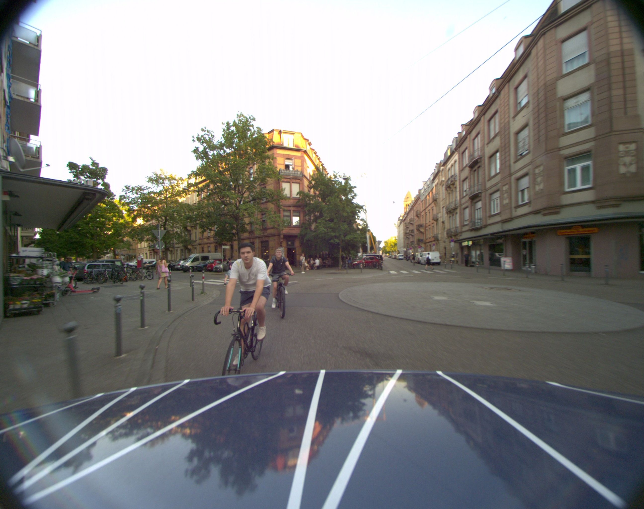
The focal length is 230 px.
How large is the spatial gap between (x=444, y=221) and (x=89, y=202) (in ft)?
131

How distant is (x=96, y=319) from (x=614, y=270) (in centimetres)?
2235

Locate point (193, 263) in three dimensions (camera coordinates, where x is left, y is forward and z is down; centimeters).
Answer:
(1692, 2945, 87)

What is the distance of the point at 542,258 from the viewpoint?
1462cm

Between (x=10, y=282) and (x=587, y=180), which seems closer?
(x=10, y=282)

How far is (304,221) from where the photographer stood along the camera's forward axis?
30.3m

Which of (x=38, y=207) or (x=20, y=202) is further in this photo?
(x=38, y=207)

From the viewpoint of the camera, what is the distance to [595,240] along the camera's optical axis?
1252 cm

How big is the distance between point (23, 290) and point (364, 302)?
9141 mm

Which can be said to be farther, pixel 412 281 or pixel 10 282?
pixel 412 281

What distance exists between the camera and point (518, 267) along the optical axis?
17.9 meters

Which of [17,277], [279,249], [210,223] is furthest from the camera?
[279,249]

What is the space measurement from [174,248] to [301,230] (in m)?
38.4

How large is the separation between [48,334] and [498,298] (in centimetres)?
1191

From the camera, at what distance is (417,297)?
773 centimetres

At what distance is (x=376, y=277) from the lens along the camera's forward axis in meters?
17.2

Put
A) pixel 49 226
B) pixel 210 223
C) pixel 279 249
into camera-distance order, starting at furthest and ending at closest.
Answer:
pixel 279 249, pixel 210 223, pixel 49 226

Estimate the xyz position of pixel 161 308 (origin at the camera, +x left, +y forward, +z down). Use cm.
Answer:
(527, 736, 168)

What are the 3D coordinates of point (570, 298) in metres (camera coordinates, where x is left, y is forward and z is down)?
(-8.29, 7.58, 1.38)

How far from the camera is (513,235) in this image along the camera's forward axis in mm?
17980

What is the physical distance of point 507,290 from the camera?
29.7 feet

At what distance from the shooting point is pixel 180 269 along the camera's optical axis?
29.1 m

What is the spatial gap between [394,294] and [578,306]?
16.4ft
